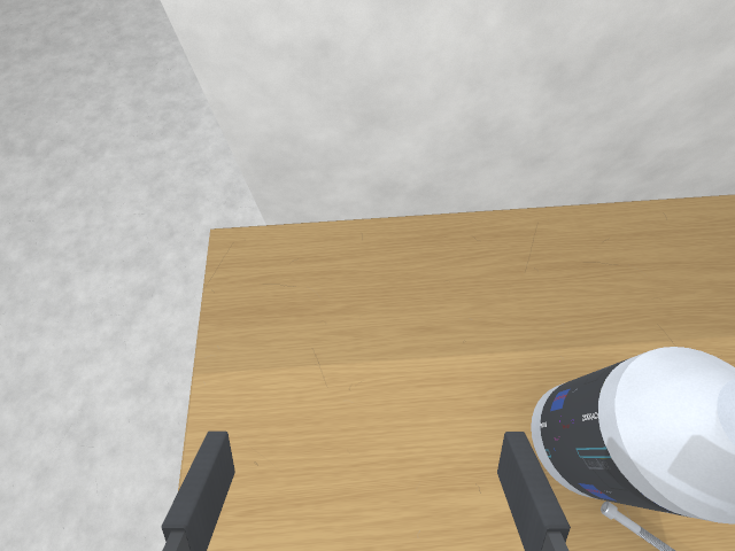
How far from the camera would you say the bottle seen at (645, 434) is? 14.8 cm
How far from the camera would you say the bolt seen at (634, 527) is? 21.5 cm
How far from the camera would you say pixel (108, 418) is? 104.5 cm
How far from the camera would you say pixel (520, 183) is? 49.5 cm
How far from the camera would you say pixel (706, 14) is? 31.0 cm
How far from the camera would you say pixel (316, 85) is? 34.6 cm
Which of the two, pixel (13, 521) or pixel (370, 261), is further from the camera? pixel (13, 521)
Give me the range from the camera to pixel (138, 220). 131.2 cm
